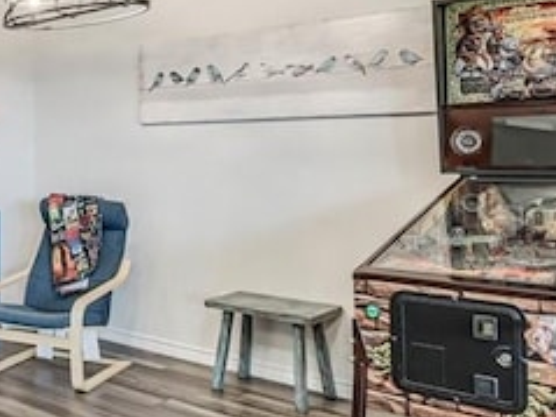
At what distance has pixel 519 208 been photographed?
9.73 feet

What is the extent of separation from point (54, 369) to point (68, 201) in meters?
0.98

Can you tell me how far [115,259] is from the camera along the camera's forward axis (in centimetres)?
419

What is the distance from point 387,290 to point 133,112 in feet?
8.65

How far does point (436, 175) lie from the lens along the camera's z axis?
11.9 feet

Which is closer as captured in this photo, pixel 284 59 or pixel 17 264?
pixel 284 59

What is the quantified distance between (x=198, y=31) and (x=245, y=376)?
1998 mm

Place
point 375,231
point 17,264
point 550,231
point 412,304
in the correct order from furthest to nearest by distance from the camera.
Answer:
point 17,264
point 375,231
point 550,231
point 412,304

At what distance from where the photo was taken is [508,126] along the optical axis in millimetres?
3141

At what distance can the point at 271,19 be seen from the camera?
4.05 meters

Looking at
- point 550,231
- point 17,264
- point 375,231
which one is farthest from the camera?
point 17,264

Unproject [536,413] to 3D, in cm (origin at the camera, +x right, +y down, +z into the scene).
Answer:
(66, 55, 222)

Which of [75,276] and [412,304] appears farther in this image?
[75,276]

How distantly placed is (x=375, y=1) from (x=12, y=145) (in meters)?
2.67

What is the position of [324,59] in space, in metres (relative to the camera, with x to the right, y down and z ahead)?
(0.22, -0.77, 3.85)

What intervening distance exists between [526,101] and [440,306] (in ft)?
3.77

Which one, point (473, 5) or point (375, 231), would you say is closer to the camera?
point (473, 5)

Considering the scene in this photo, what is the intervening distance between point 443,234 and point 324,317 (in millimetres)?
1059

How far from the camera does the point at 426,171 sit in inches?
143

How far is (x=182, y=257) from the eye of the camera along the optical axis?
14.5 feet

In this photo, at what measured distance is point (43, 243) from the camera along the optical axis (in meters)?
4.23

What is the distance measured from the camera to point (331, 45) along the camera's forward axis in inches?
151

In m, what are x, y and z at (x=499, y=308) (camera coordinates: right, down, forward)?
(0.58, 0.27, 2.24)
